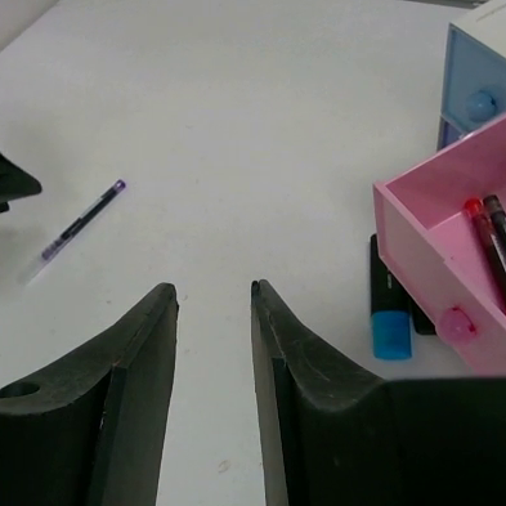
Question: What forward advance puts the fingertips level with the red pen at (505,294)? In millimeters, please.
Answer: 71

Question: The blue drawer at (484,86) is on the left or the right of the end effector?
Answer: right

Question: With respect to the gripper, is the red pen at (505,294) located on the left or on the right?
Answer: right

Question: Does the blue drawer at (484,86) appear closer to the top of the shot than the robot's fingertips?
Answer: yes

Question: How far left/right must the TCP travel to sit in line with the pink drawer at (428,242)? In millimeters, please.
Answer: 99 to the right

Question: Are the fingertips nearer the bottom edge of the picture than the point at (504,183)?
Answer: yes

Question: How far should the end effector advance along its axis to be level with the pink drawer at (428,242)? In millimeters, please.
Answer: 67

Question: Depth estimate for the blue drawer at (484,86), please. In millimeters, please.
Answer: 320

